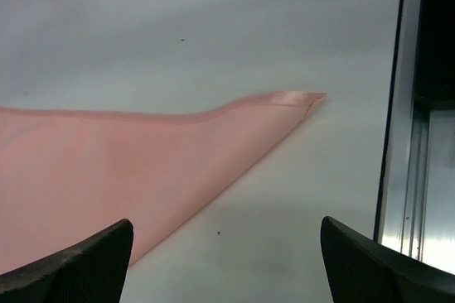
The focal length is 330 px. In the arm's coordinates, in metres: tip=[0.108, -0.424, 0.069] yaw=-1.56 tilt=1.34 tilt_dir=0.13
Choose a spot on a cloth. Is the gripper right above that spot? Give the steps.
Cloth: at (48, 177)
Going straight down, the gripper lands at: (269, 252)
Error right in the image ≈ -0.231 m
Error up in the image ≈ 0.100 m
Image right, in the arm's axes = (cos(yaw), sin(yaw)) = (cos(-1.56), sin(-1.56)) = (0.011, -1.000)
Image up, in the arm's axes = (-sin(yaw), cos(yaw)) = (1.000, 0.011)
Move = error right × image right + error up × image up = -0.231 × (0.011, -1.000) + 0.100 × (1.000, 0.011) = (0.097, 0.232) m
Target = tip + move = (0.108, -0.424) + (0.097, 0.232) = (0.205, -0.192) m
Length of the move = √(0.097² + 0.232²) = 0.251 m
Lined up (within 0.02 m)? 0.251 ≥ 0.02, so no
